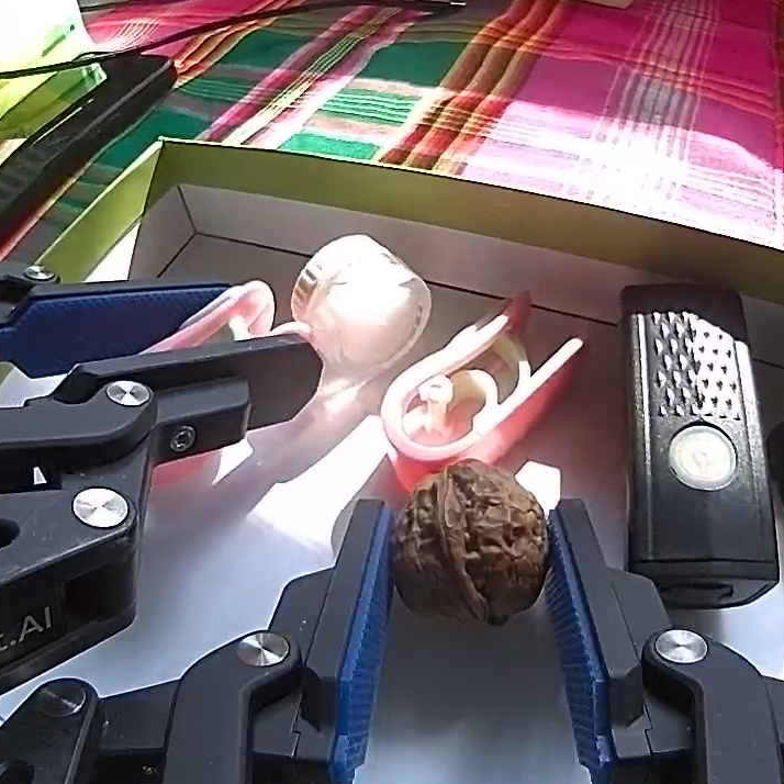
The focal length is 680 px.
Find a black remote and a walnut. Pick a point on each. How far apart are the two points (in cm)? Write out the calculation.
Black remote: pixel (697, 447), depth: about 11.6 cm
Walnut: pixel (470, 548), depth: about 10.6 cm
Gap in the image plane: about 4.4 cm
Depth gap = 11.6 - 10.6 = 1.0 cm
Total distance = sqrt(gap in the image plane^2 + depth gap^2) = sqrt(4.4^2 + 1.0^2) = 4.5 cm
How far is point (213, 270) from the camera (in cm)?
18.3
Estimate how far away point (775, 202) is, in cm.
19.4
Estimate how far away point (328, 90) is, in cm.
24.6
